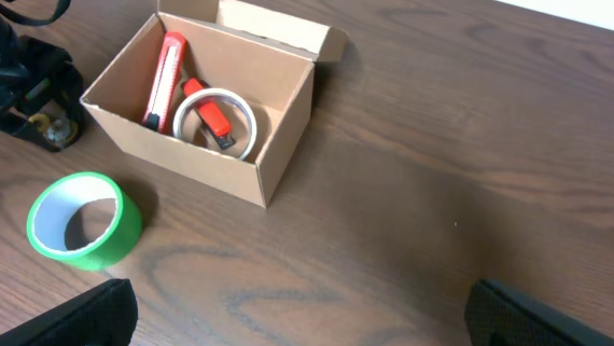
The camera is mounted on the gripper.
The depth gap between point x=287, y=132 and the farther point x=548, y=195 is 6 centimetres.
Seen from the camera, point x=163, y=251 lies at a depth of 36 centimetres.
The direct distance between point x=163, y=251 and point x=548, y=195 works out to 44 centimetres.
